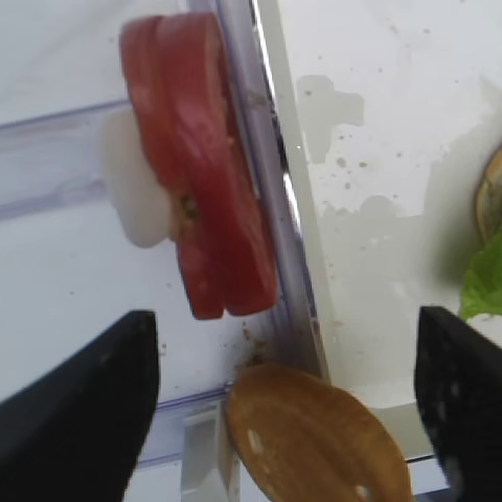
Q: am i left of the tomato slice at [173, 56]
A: no
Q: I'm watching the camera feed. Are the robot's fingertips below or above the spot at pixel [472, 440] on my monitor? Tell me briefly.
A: In the frame, the robot's fingertips are above the spot at pixel [472, 440].
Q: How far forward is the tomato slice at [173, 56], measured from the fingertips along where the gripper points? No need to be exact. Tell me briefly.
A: About 0.03 metres along the axis.
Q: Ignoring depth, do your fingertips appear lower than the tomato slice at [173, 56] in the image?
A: Yes.
